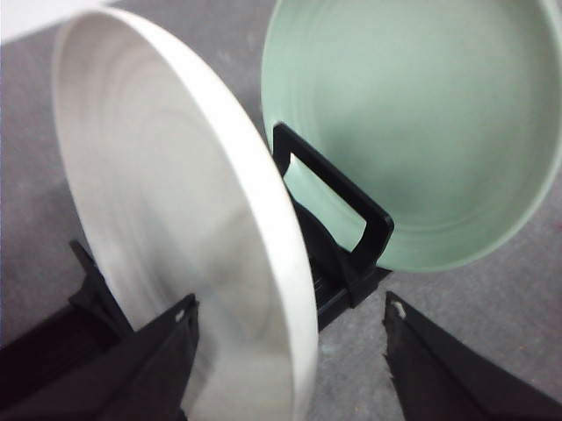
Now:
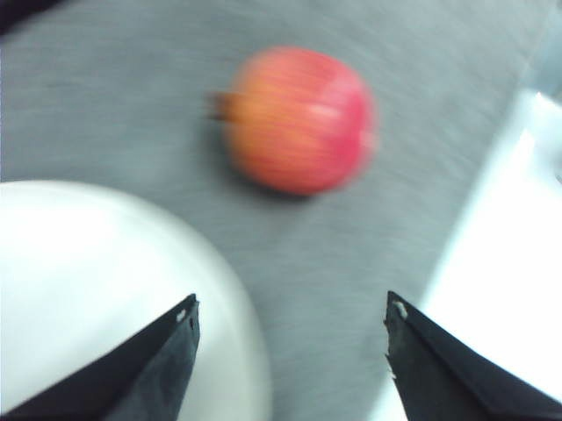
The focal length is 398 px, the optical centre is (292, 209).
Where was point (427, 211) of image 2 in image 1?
out of view
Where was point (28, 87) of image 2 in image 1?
[361, 343]
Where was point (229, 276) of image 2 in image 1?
out of view
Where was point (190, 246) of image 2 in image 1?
out of view
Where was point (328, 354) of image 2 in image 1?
out of view
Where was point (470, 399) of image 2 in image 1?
on the gripper
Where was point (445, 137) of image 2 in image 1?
out of view
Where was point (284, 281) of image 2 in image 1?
out of view
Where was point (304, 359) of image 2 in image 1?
out of view
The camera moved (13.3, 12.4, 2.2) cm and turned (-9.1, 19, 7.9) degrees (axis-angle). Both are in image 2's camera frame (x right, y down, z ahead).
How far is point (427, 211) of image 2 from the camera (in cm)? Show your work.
In image 1: out of view, so can't triangulate
Depth by eye ≈ 28.0 cm
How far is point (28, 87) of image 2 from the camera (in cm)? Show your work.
In image 1: (361, 343)
Lens distortion: small
With the camera's turn undone = (361, 343) rotated by (9.1, -19, -7.9) degrees = (241, 273)
Parallax in x = 241 − 28 = 213 px
Pixels from centre = 241 − 292 = -51 px
Depth = (focal length × move right − pixels from centre × move ahead) / parallax = (398 × 13.3 − (-51) × 2.2) / 213 = (5293.4 − (-112.2)) / 213 = 5405.6 / 213 = 25.4 cm
